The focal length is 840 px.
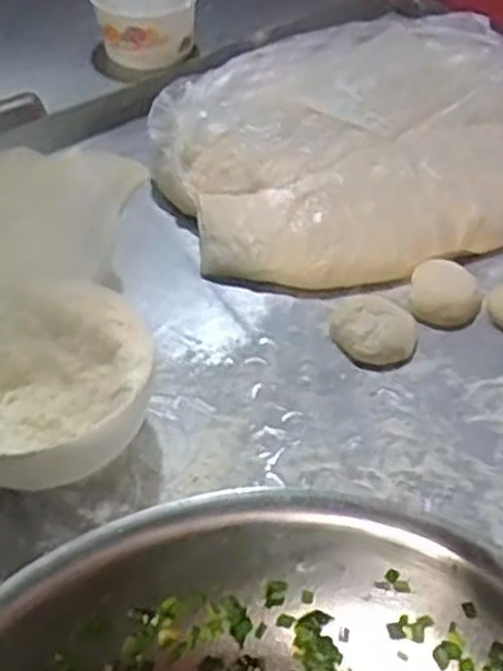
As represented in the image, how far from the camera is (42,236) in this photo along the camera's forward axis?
0.701 metres

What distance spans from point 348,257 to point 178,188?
178mm

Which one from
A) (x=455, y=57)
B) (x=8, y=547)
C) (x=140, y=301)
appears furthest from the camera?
(x=455, y=57)

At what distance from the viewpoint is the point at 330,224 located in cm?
74.6

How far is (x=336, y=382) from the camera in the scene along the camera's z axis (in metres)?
0.665

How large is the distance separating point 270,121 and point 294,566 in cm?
45.9

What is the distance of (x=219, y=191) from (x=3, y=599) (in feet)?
1.421

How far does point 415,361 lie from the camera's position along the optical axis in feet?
2.209

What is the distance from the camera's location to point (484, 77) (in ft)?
2.715

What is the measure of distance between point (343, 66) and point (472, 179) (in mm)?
185

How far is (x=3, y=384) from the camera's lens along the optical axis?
2.088ft

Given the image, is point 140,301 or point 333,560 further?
point 140,301

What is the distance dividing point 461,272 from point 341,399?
175 millimetres

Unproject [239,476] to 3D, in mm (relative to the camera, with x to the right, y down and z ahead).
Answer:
(-8, 99, 595)

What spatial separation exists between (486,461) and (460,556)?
0.568ft

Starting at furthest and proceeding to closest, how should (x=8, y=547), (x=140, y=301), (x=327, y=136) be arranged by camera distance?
1. (x=327, y=136)
2. (x=140, y=301)
3. (x=8, y=547)

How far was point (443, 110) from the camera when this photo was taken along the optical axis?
81.7cm

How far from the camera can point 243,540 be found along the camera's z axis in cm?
47.5

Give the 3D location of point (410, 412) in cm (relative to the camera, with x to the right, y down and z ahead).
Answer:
(12.3, 6.0, 64.2)

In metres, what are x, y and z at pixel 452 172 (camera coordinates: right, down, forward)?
(0.191, -0.154, 0.794)

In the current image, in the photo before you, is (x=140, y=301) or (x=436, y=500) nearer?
(x=436, y=500)

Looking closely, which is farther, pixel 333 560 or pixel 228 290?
pixel 228 290

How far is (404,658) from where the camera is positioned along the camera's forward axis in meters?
0.481
